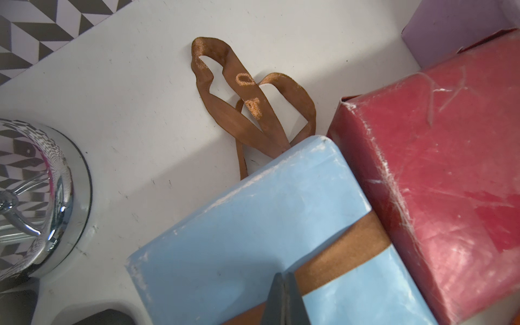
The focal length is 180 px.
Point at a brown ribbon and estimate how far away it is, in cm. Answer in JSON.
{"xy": [268, 140], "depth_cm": 17.7}
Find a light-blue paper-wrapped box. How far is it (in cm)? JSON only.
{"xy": [203, 272], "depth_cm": 9.2}
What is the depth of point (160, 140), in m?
0.20
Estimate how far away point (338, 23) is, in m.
0.21
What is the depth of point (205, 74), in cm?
19.2
